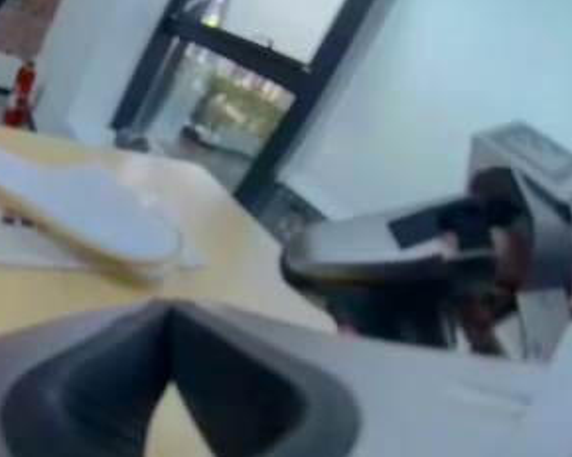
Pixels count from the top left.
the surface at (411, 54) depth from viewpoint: 83 centimeters.
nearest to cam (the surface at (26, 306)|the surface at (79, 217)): The surface at (26, 306).
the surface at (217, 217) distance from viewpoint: 51 centimeters.
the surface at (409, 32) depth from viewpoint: 82 centimeters.
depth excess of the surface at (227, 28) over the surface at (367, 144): 23 centimeters.
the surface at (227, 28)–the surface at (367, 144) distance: 84 centimeters.
